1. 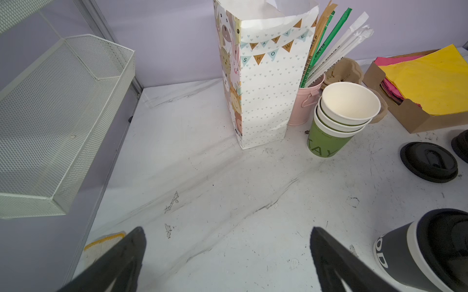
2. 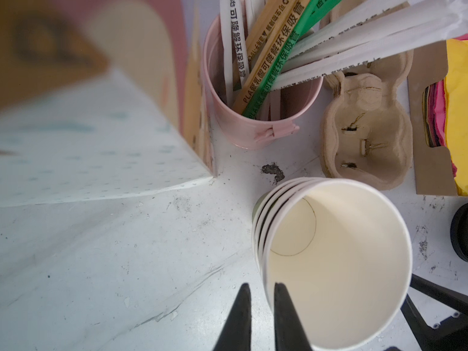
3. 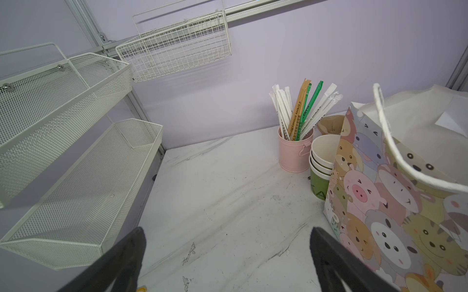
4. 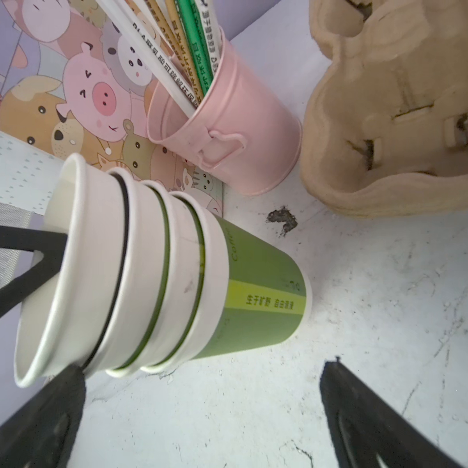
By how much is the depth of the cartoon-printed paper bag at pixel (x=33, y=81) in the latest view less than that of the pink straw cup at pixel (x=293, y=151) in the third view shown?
27.3 cm.
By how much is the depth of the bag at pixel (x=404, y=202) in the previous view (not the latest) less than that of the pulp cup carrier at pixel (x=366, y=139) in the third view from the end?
10.2 cm.
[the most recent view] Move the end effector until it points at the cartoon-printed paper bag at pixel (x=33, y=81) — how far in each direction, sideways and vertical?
10.7 cm to the left, 9.0 cm up.
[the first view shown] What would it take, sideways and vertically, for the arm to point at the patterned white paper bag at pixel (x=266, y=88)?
6.9 cm to the right, 3.9 cm up.
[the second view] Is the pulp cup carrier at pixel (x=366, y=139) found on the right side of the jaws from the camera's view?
Yes.
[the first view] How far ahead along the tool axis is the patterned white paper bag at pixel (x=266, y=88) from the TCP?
24.1 cm.
